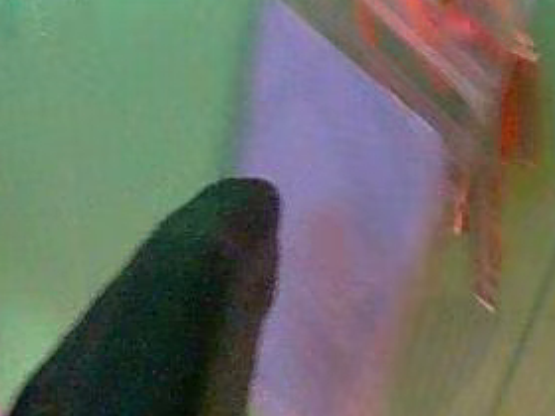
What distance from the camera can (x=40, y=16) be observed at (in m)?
0.18

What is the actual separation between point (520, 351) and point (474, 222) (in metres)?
0.03

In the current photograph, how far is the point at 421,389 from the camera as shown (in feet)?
0.59

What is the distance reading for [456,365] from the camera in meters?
0.17

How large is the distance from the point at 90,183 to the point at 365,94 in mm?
93

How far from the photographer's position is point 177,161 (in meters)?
0.18

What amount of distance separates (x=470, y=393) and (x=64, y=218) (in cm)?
11.8

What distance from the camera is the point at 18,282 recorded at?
263mm

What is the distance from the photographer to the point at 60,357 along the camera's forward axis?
0.245 feet

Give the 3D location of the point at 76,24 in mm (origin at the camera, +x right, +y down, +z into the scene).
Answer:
(-44, -40, 179)

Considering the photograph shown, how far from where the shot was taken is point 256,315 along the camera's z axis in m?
0.10

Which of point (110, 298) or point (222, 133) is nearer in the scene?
point (110, 298)

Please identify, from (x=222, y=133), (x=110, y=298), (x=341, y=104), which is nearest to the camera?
(x=110, y=298)

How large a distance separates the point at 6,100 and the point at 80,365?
6.00 inches

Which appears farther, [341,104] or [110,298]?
[341,104]

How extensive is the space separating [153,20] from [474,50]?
0.234 feet

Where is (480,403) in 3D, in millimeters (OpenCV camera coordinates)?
(43, 41, 170)

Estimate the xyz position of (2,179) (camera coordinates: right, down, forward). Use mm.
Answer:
(-75, -9, 233)

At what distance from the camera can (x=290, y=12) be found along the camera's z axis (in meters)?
0.14

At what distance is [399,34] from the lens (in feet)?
0.43

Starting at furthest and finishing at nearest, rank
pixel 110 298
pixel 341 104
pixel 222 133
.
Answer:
pixel 222 133 → pixel 341 104 → pixel 110 298
